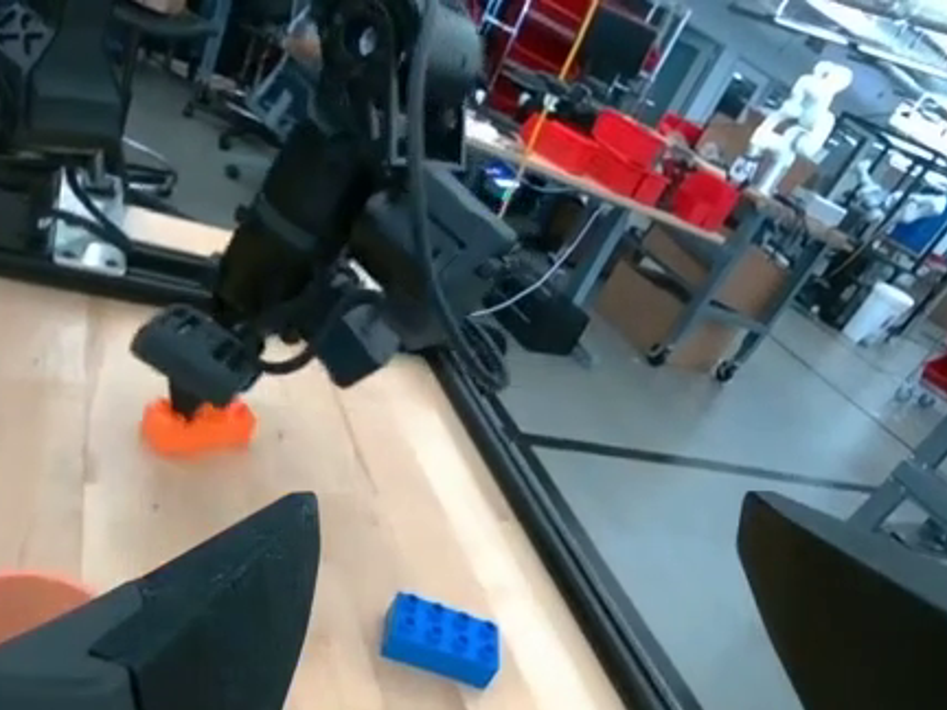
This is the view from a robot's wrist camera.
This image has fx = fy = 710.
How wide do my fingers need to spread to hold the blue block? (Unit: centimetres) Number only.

3.4

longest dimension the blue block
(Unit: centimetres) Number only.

6.4

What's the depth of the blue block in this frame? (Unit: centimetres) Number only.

38.1

